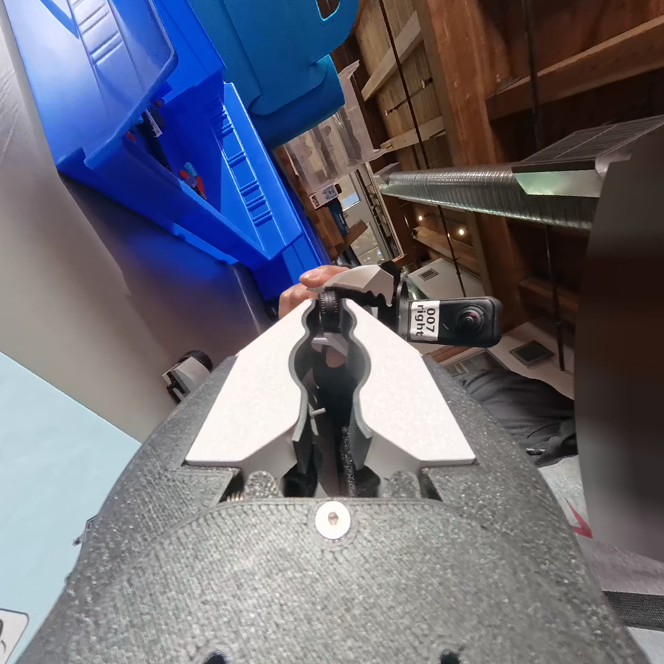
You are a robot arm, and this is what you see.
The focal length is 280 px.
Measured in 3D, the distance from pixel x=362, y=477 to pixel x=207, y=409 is 31.8cm.
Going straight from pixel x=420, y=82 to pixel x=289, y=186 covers 572.1cm.
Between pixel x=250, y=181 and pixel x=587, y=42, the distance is 356.5cm.
